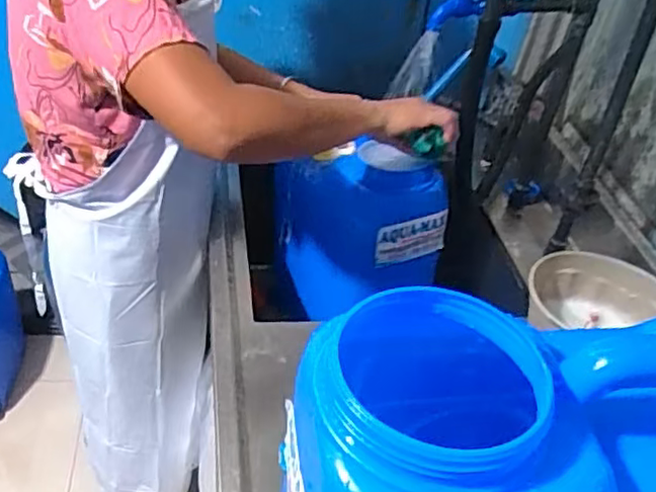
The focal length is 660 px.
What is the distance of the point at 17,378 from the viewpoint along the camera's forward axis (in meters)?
1.67

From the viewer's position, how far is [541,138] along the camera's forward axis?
47.66 inches

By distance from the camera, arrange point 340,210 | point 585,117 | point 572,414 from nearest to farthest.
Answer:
1. point 572,414
2. point 340,210
3. point 585,117

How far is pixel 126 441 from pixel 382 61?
2.940 ft

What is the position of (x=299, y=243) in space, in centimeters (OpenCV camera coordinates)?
(-5.2, -0.4, 113.4)

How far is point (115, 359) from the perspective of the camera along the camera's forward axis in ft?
3.38

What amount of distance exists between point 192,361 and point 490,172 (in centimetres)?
61.8

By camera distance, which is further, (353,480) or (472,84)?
(472,84)

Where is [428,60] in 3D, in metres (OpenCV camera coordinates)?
(0.139, -0.261, 0.966)

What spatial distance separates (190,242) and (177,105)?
35.3cm

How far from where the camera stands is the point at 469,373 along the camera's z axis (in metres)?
0.50

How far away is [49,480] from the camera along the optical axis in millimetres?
1586

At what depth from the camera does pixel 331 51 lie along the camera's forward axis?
138.5cm

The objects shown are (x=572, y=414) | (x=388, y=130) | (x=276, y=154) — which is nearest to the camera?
(x=572, y=414)

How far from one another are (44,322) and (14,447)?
378mm

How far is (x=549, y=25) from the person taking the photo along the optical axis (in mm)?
1343

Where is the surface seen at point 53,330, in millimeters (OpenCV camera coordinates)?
(-795, 244, 1814)

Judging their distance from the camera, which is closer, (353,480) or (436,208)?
(353,480)

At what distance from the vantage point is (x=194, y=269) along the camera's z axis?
1024 millimetres

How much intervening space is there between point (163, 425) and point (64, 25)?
0.72 metres

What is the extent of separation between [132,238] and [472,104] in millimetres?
526

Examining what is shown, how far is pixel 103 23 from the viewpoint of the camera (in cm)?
68.7

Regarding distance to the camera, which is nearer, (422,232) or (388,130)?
(388,130)
